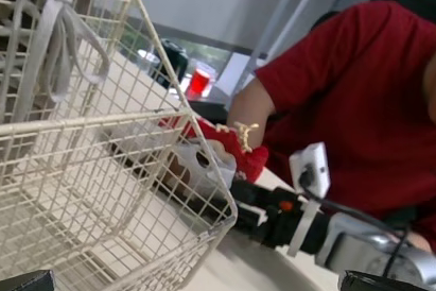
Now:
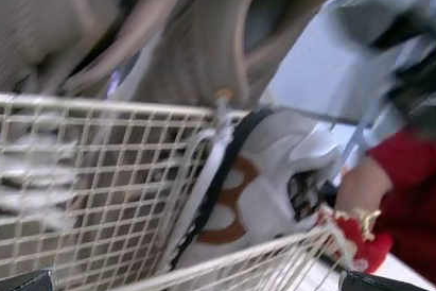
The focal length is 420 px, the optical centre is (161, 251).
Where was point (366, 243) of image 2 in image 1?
[245, 155]
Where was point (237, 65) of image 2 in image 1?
out of view
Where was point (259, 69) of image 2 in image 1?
out of view
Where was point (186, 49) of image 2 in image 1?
out of view
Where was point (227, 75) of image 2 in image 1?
out of view
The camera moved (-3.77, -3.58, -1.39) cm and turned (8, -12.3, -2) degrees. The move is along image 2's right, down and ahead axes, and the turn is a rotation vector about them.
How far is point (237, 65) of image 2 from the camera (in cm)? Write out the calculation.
Match in image 1: out of view, so can't triangulate
Estimated depth ≈ 21.4 cm
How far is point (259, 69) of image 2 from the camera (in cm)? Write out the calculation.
Match in image 1: out of view, so can't triangulate
Estimated depth ≈ 23.7 cm
